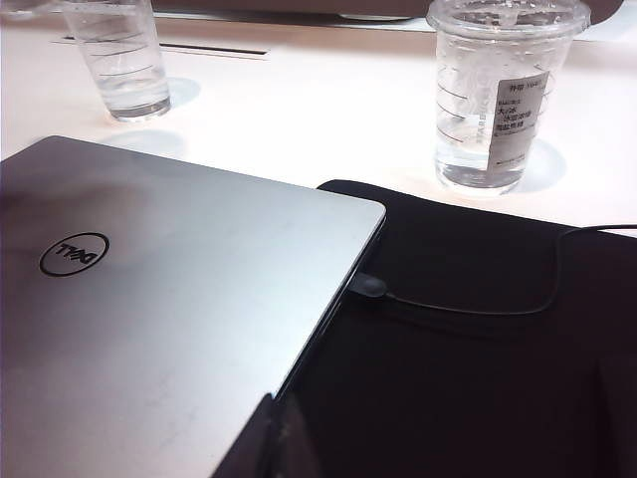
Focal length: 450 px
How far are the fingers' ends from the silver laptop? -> 16.9 cm
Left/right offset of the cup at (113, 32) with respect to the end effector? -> Left 19.3 cm
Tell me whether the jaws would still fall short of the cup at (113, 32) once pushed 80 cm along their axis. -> No
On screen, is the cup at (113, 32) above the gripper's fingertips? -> Yes
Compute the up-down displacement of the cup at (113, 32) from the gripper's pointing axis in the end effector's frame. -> Up 2.4 cm
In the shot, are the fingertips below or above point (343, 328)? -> Below
